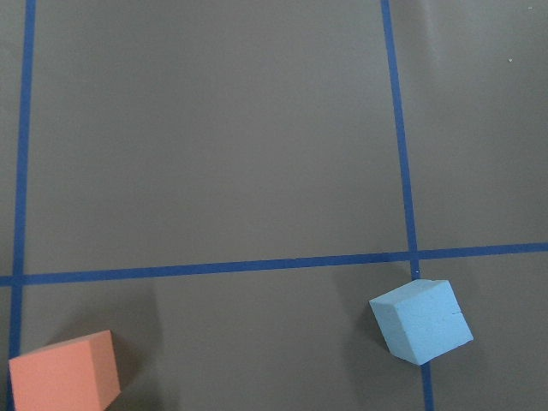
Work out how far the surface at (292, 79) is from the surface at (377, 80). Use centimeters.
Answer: approx 9.9 centimeters
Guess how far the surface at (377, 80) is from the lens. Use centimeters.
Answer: About 46.0 centimeters.
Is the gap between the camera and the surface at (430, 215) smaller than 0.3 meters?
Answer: No.
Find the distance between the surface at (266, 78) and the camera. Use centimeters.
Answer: Depth: 44.4 centimeters.
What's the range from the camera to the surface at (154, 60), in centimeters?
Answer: The surface at (154, 60) sits about 43.1 centimeters away.
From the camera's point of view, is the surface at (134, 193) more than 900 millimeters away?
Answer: No.
